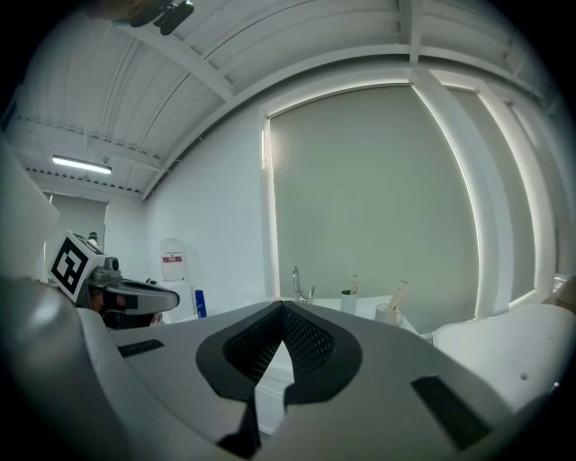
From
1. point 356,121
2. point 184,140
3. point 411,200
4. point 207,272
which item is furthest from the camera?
point 184,140

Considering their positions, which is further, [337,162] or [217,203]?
[217,203]

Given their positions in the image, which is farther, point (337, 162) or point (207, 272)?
point (207, 272)

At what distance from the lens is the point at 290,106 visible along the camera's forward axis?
3.410 feet

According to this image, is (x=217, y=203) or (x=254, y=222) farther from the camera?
(x=217, y=203)

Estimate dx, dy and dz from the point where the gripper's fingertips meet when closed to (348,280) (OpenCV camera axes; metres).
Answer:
(0.386, 0.240, 0.666)

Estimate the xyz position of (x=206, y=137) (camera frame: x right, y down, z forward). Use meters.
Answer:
(-1.027, -1.219, 1.379)

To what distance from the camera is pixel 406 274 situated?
0.636 metres

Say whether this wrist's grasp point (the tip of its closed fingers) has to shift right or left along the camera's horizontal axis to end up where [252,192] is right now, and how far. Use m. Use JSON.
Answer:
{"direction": "left", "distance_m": 0.244}

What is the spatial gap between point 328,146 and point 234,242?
1.006 metres

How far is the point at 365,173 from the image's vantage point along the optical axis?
2.559ft

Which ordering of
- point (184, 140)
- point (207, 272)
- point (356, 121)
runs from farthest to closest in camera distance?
point (184, 140) > point (207, 272) > point (356, 121)

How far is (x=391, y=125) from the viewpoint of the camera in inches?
27.76

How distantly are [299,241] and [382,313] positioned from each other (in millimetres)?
642

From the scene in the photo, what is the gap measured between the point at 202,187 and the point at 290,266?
3.912ft

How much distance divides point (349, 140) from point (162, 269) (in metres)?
1.878

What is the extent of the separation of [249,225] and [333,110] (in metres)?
1.187

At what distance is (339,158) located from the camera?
0.856m

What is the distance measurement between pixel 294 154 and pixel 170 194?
1.930 meters

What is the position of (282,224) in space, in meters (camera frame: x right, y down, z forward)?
(-0.037, -0.060, 0.990)

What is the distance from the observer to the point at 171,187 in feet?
5.478

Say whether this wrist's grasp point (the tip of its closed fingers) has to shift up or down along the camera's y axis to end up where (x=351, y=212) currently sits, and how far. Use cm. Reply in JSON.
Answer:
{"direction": "up", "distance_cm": 17.8}

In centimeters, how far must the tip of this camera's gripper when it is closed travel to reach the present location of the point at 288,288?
88.7

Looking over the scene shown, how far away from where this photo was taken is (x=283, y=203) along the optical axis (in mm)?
999

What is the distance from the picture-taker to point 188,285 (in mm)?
1123

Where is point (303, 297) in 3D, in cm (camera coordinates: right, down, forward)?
(8.7, 34.1, 67.7)

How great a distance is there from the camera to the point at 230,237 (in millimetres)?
999
